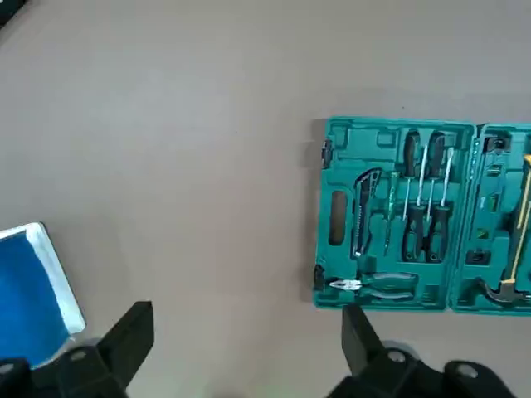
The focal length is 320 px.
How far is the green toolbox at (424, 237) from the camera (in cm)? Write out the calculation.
True span: about 35.2 cm
Opposite edges: (421, 310), (429, 120)
Apparent span = sqrt((429 - 421)^2 + (310 - 120)^2) = 190 px
Depth = focal length * true span / apparent span = 320 * 35.2 / 190 = 59.3 cm
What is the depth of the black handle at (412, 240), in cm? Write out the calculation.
True span: about 10.4 cm
Opposite edges: (410, 260), (417, 205)
Apparent span = sqrt((417 - 410)^2 + (260 - 205)^2) = 55 px
Depth = focal length * true span / apparent span = 320 * 10.4 / 55 = 60.5 cm
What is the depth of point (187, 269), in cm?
63.0
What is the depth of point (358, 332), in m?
0.112
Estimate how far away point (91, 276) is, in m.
0.637
